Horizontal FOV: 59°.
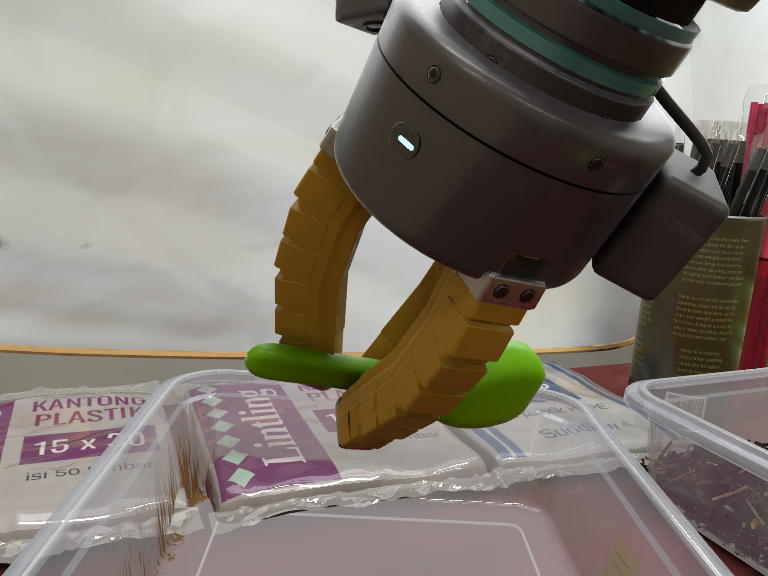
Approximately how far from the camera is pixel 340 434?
0.831ft

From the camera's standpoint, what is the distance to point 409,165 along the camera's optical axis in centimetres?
17.3

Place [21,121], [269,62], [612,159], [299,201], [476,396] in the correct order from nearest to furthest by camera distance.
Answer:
[612,159] → [299,201] → [476,396] → [21,121] → [269,62]

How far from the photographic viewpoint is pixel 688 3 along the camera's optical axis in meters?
0.160

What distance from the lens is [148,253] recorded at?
1.456ft

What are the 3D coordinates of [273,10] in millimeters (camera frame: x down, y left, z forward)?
(-185, 74, 457)

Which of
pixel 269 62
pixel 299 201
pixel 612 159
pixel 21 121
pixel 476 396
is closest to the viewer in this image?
pixel 612 159

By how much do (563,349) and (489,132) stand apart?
42.0 centimetres

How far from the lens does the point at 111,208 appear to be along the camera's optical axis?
43.8cm

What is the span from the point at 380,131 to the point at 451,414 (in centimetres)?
13.8

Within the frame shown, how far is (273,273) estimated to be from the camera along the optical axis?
0.473 m

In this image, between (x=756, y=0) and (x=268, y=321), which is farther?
(x=268, y=321)

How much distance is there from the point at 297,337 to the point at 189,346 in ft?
0.778

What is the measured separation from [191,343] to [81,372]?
4.063 ft

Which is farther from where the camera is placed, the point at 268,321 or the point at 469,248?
the point at 268,321

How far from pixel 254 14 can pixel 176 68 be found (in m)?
0.063

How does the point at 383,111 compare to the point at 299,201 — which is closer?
the point at 383,111

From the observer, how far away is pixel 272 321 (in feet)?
1.573

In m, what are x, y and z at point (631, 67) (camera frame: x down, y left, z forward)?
(-0.052, -0.058, 0.161)

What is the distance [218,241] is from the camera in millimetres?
460

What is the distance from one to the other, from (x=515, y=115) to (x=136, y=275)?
0.346m

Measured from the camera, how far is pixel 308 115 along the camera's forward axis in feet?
1.544

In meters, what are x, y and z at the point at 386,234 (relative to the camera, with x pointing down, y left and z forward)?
(-0.038, -0.002, 0.491)
